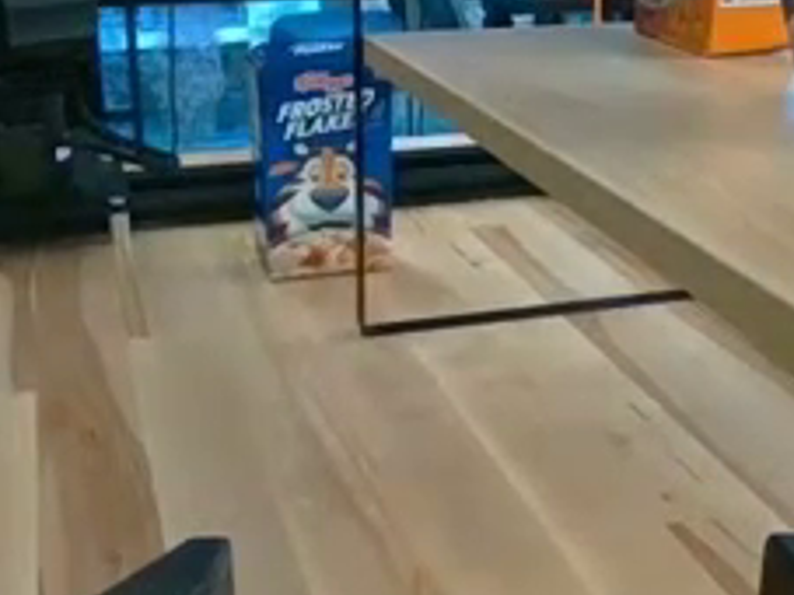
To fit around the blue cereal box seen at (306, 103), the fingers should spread 7.4 centimetres.
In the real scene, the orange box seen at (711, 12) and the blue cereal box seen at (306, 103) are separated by 23.9 centimetres, point to point.
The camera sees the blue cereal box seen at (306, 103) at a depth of 61.7 centimetres.
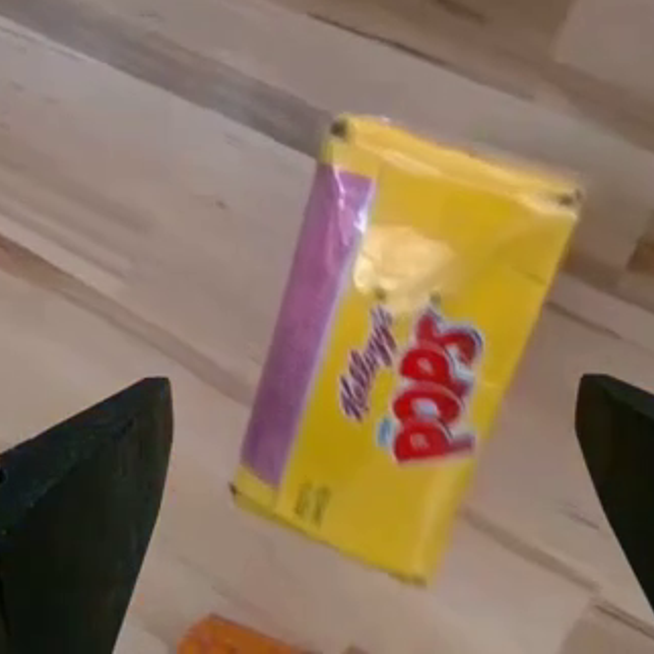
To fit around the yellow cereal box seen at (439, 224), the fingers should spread 3.8 centimetres.
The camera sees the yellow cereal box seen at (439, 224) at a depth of 9.8 centimetres.
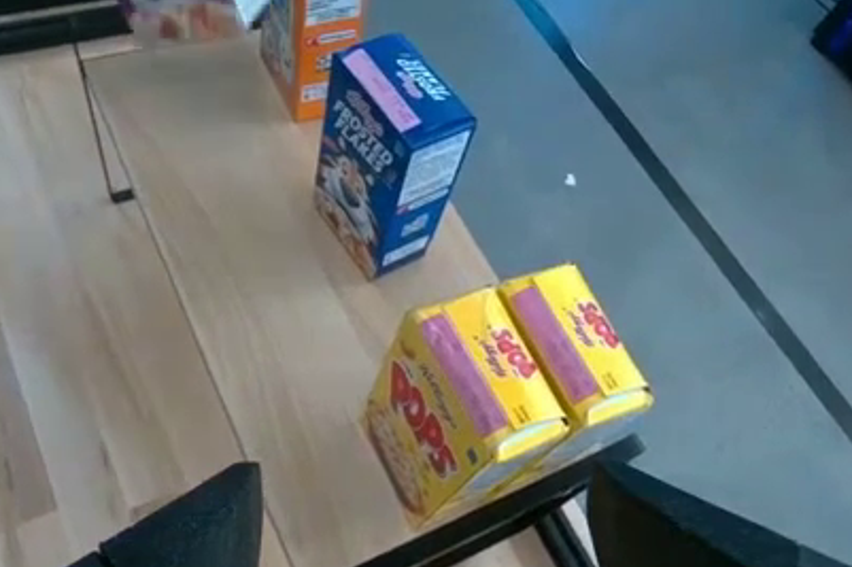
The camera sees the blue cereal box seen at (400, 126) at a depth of 33.6 centimetres.
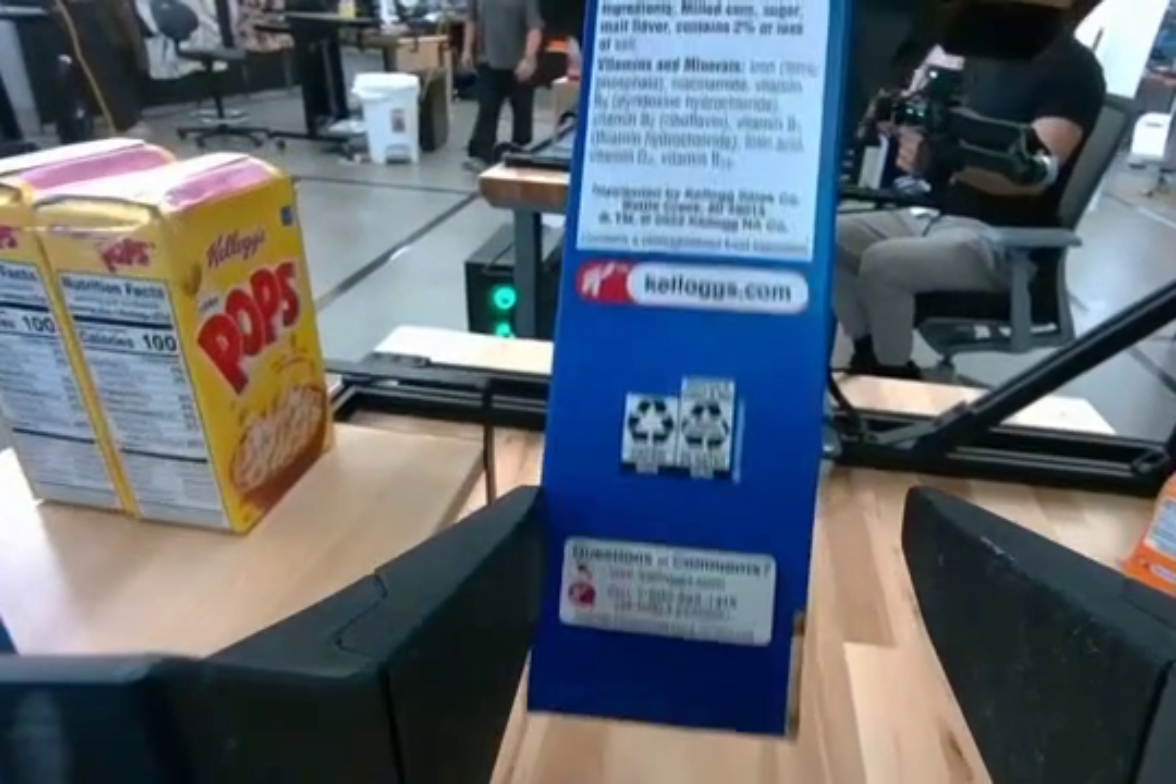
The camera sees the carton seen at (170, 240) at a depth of 21.6 centimetres.
